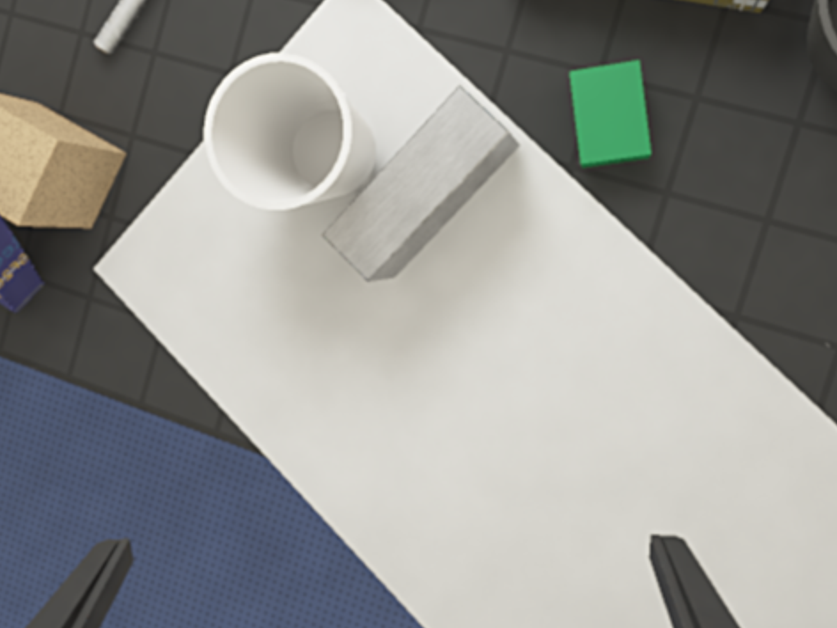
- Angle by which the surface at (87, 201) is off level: 90°
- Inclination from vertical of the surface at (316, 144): 90°
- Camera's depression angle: 77°
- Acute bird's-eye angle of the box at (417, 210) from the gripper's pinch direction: 45°
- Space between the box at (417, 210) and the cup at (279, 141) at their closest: 0.9 cm
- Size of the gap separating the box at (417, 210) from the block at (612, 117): 2.9 cm
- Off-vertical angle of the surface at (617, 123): 90°
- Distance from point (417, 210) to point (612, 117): 10.3 cm
